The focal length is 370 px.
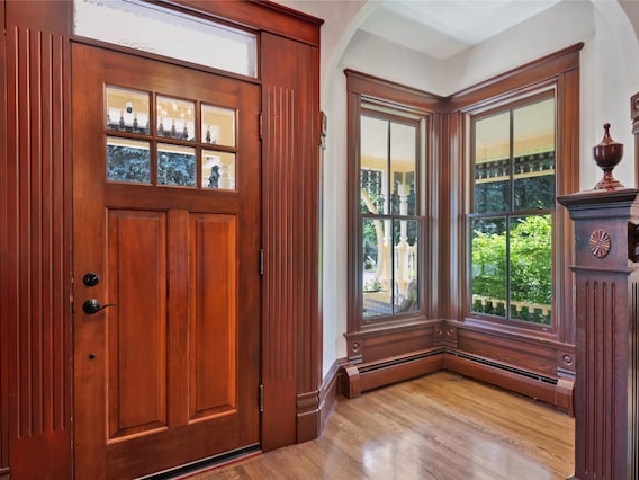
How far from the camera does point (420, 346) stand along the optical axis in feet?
11.7

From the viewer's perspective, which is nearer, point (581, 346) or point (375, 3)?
point (581, 346)

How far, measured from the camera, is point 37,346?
159 centimetres

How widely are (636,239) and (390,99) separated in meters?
2.45

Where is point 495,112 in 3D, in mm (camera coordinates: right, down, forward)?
(1577, -1146, 3381)

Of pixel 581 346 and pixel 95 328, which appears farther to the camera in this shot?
pixel 95 328

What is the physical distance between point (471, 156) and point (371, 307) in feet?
5.62

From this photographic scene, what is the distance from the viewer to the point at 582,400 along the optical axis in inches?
55.9

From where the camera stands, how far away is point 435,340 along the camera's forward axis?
3664mm

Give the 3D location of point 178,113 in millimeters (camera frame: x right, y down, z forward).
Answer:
(-738, -661, 1939)

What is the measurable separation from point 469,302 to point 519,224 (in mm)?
845

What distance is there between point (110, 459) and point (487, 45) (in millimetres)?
4060

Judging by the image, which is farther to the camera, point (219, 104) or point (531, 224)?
point (531, 224)

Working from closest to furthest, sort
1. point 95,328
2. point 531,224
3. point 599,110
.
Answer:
1. point 95,328
2. point 599,110
3. point 531,224

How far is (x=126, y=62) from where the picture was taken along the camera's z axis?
1788 millimetres

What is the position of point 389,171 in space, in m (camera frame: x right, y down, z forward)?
(0.65, -0.63, 3.46)

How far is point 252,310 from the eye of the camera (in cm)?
214

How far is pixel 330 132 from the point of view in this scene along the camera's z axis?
285 centimetres

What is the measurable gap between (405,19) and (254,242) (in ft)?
7.50

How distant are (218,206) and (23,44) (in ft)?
3.49

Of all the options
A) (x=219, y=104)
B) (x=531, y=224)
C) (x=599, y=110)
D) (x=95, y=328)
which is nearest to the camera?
(x=95, y=328)

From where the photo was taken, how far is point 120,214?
5.88ft

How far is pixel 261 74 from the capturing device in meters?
2.14
